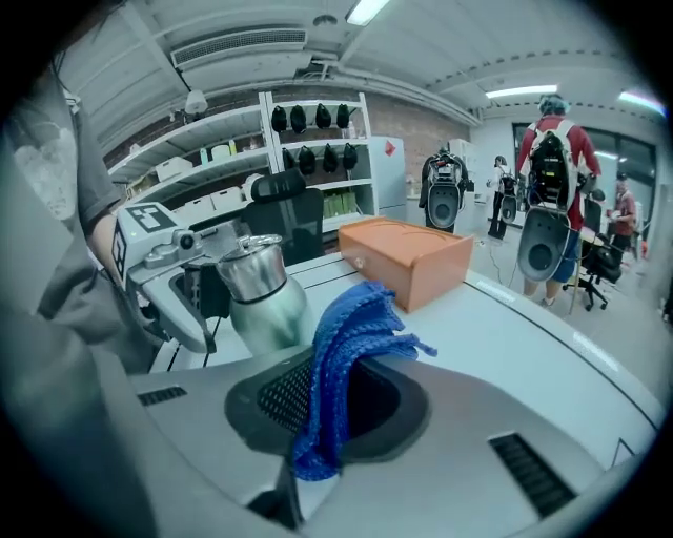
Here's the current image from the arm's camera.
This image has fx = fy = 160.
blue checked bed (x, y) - Not in this picture
blue cloth visible - Yep
farther of the spot at [383, 270] and the spot at [215, 141] - The spot at [215, 141]
